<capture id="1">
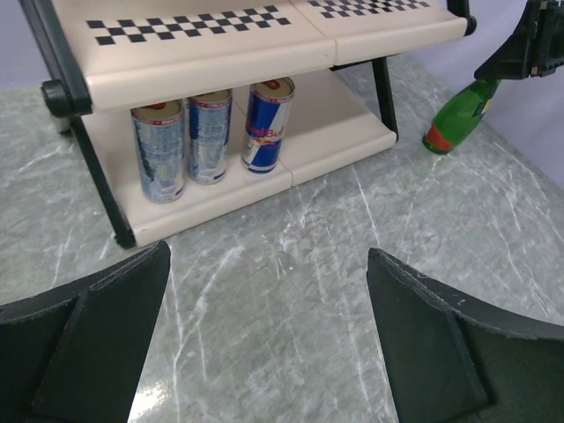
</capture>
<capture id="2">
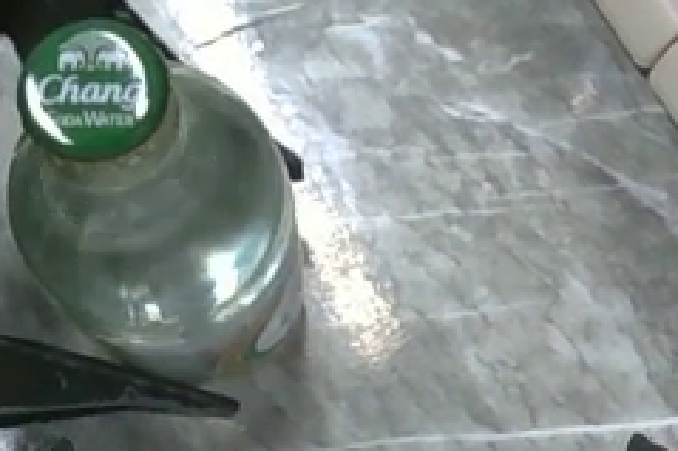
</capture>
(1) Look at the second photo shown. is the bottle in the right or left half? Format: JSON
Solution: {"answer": "left"}
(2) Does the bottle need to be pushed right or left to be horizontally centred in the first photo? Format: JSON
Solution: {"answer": "left"}
